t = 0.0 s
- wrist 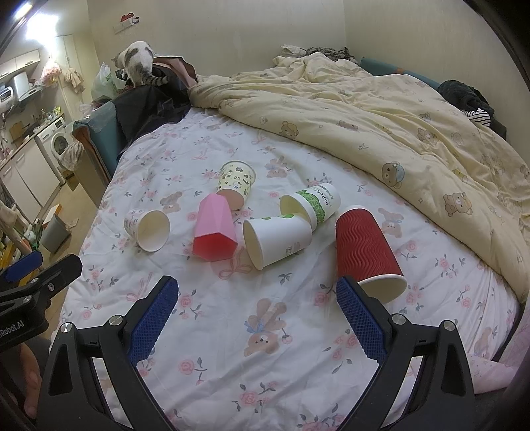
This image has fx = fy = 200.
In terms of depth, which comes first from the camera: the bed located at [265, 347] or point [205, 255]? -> bed located at [265, 347]
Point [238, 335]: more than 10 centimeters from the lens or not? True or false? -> True
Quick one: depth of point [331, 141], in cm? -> 42.2
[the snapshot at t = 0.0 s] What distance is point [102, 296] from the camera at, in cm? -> 26.1
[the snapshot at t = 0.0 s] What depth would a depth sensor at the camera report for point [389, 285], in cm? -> 19.1
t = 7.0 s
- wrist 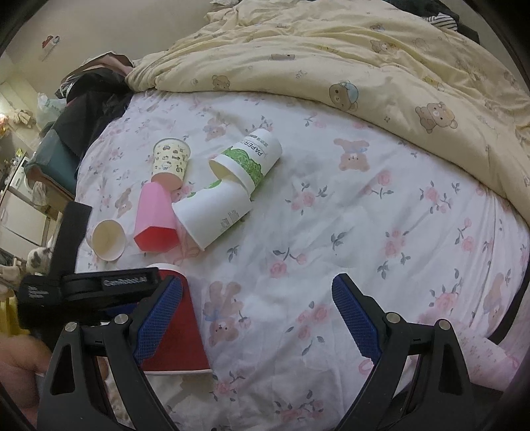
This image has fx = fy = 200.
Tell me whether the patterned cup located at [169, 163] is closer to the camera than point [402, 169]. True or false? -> False
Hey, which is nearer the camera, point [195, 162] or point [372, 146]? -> point [372, 146]
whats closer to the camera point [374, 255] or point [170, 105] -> point [374, 255]
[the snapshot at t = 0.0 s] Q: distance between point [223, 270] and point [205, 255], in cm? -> 3.4
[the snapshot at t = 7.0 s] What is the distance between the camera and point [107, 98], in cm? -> 73.0
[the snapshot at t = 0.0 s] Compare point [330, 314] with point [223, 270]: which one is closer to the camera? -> point [330, 314]
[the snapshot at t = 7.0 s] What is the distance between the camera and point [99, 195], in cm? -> 39.8
